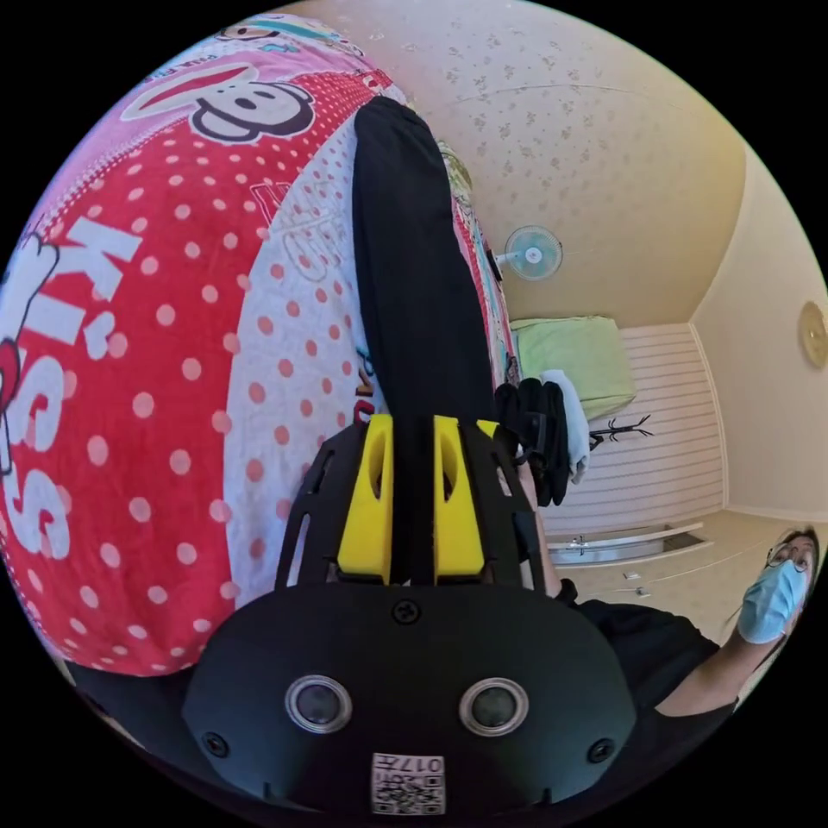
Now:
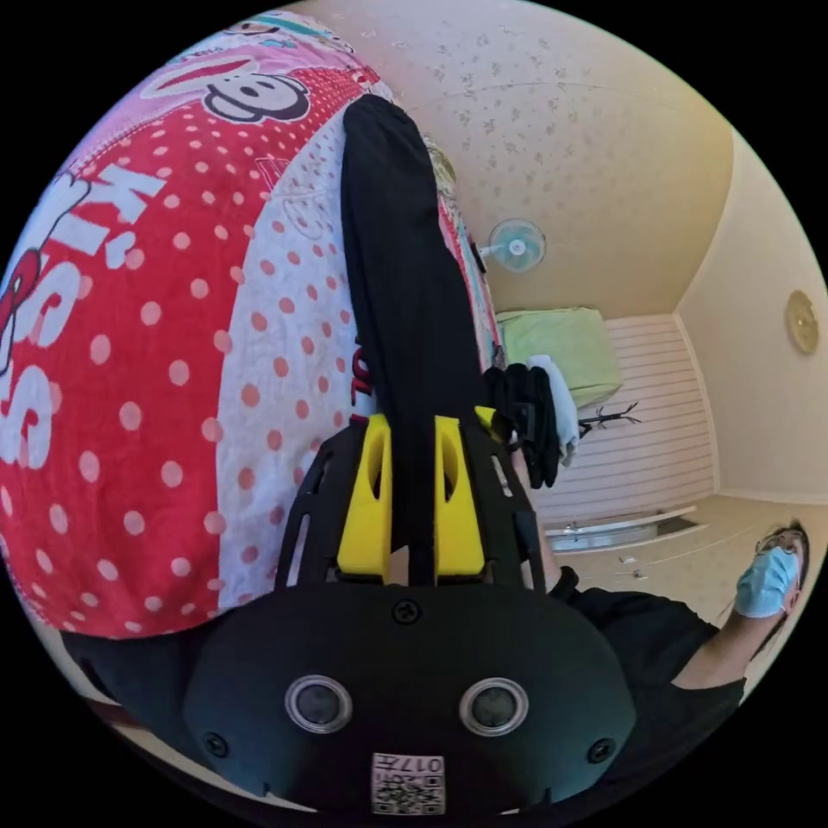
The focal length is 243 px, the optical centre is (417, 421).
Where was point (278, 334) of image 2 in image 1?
[280, 403]
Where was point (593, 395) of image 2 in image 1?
[606, 406]
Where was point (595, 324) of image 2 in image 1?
[610, 333]
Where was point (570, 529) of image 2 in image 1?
[576, 543]
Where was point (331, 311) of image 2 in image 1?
[336, 363]
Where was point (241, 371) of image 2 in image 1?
[244, 452]
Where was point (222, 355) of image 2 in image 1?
[224, 440]
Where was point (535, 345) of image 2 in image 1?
[549, 354]
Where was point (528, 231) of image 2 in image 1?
[544, 238]
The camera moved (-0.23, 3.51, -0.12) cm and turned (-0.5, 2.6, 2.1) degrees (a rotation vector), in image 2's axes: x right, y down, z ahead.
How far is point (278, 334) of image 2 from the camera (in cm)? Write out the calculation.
Same point in image 1: (280, 403)
Lens distortion: too large to triangulate
Estimated depth: about 10.1 cm
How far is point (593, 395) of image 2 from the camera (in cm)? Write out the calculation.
Same point in image 1: (606, 406)
Lens distortion: too large to triangulate
Estimated depth: about 220.8 cm
